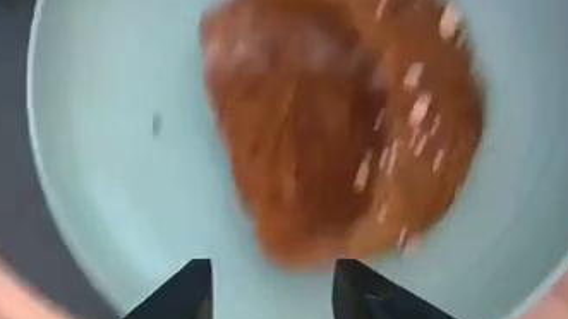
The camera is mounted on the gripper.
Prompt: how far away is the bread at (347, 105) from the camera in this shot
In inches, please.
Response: Close to 7.5 in.

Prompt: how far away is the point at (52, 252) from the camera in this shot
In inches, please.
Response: Close to 9.6 in.

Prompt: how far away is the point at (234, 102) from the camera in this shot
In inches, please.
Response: Close to 7.9 in.

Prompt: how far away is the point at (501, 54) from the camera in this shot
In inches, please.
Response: Close to 7.3 in.

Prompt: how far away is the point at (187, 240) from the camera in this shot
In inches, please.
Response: Close to 8.7 in.

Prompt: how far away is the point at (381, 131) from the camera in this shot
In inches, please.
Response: Close to 7.4 in.

